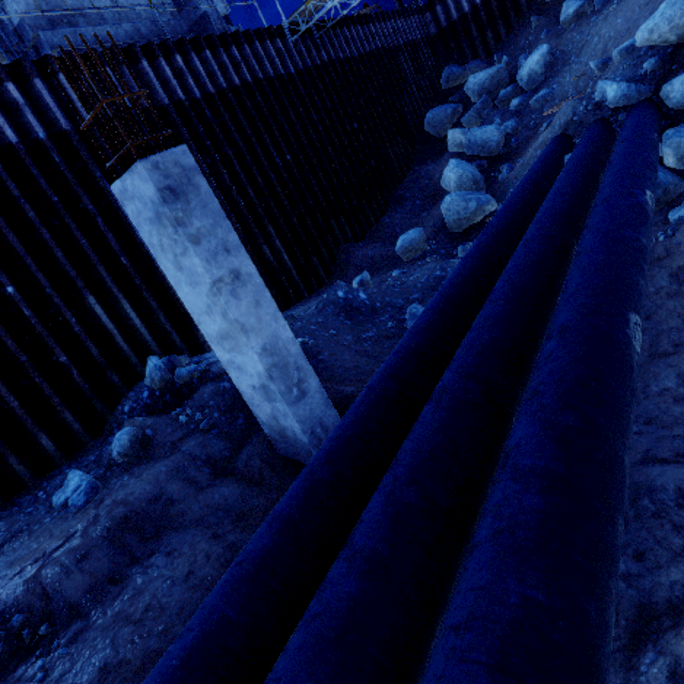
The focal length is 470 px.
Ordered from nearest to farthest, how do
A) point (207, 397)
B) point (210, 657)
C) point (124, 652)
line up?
point (210, 657)
point (124, 652)
point (207, 397)

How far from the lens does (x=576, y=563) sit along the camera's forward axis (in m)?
2.23

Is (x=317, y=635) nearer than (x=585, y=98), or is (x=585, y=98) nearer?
(x=317, y=635)

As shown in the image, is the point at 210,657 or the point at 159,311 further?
the point at 159,311

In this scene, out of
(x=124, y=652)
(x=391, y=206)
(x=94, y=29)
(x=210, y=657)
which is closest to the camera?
(x=210, y=657)

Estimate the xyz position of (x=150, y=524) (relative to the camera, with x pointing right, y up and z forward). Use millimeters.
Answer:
(-2164, -2061, 4997)

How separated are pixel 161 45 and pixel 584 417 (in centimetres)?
1138

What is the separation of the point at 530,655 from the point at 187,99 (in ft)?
38.4

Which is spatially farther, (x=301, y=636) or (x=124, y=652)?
(x=124, y=652)

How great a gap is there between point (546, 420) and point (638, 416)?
3377mm

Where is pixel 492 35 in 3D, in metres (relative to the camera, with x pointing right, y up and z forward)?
(6.20, 12.88, 20.94)

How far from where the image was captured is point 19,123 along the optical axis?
24.7 feet

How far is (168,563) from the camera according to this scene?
4.57 meters

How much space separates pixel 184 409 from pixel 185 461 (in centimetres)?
93

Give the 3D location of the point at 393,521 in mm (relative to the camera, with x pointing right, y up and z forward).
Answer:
(296, -1093, 2828)

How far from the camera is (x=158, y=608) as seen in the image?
4.15 m

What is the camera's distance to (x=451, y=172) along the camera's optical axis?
545 inches

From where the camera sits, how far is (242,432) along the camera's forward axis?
6.19 meters

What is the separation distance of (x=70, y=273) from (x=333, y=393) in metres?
5.14

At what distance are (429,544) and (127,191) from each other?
158 inches

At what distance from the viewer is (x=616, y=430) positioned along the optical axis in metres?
2.98

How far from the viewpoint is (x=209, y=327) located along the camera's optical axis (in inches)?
192

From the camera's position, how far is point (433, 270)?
10410mm
